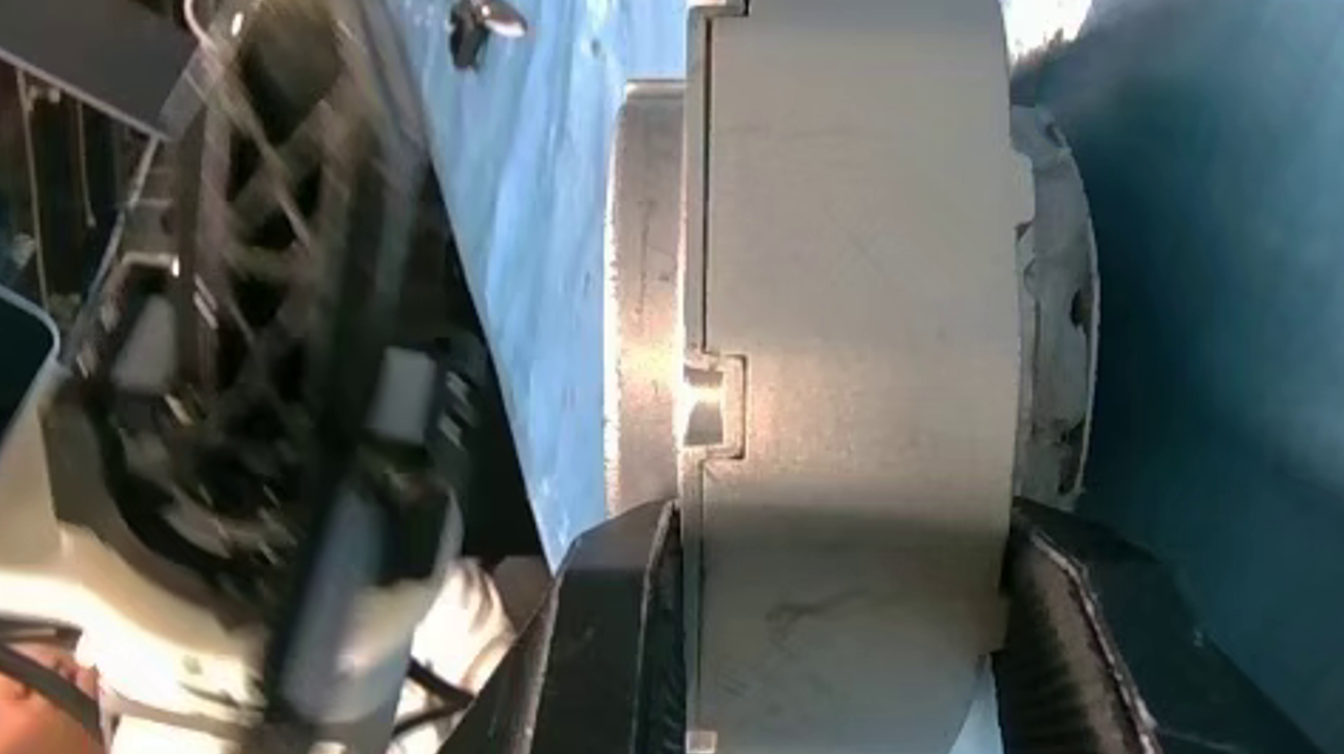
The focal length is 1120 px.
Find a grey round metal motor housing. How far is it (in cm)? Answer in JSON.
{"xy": [852, 250], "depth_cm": 8.4}
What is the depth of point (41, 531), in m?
0.169
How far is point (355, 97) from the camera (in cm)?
11.7
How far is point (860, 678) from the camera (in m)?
0.092
